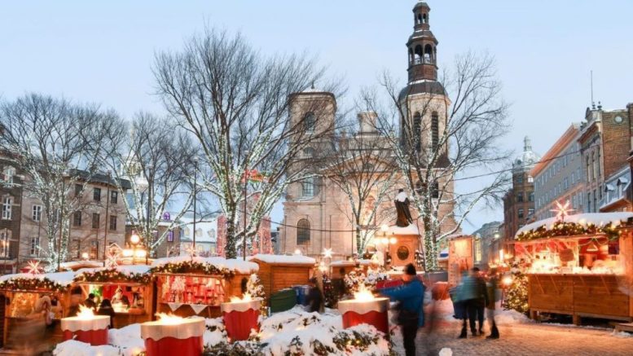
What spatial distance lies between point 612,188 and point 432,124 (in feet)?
80.4

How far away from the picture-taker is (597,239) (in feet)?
55.5

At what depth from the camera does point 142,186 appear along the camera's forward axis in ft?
199

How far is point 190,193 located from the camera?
39.5 metres

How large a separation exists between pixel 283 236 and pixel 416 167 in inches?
1577

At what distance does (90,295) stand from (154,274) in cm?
286

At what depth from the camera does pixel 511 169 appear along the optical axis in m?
31.7

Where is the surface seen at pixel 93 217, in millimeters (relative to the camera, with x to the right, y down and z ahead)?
(-22400, 3924, 63438)

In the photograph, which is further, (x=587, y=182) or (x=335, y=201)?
(x=335, y=201)

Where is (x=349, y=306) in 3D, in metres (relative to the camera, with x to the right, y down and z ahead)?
(0.45, 1.77, 8.71)

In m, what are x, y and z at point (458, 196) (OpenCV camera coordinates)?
(8.55, 1.13, 38.12)

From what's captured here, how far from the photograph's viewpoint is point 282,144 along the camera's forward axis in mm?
29953

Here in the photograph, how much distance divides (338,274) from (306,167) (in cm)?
628

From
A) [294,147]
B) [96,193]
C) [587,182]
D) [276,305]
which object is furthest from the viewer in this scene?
[96,193]

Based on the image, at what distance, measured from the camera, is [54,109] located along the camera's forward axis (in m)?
36.1

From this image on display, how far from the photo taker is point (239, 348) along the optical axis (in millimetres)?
7418

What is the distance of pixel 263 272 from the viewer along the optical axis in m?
26.9

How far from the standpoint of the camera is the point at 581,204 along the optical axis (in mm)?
53719

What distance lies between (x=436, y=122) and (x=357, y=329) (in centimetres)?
6001

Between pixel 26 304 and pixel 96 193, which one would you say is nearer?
pixel 26 304

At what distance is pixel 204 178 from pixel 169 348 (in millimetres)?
30254

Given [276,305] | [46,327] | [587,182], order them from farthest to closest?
[587,182] > [276,305] > [46,327]

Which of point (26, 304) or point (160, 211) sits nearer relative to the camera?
point (26, 304)
